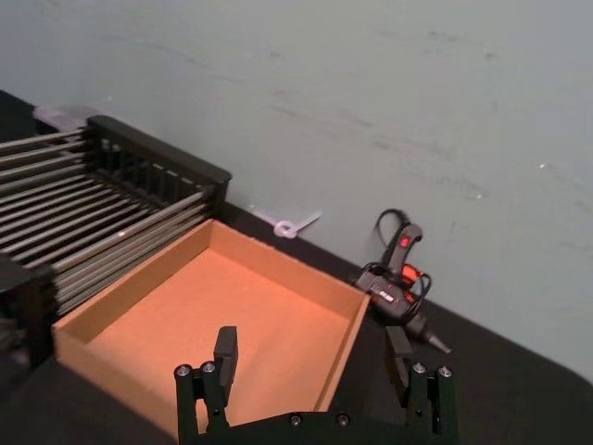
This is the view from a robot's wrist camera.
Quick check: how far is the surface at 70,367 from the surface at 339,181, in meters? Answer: around 0.329m
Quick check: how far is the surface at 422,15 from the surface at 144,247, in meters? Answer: around 0.343m
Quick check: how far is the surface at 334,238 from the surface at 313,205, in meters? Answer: around 0.053m
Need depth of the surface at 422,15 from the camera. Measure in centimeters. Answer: around 34.6cm
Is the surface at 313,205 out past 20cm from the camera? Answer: yep
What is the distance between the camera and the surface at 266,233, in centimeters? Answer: around 50.2cm
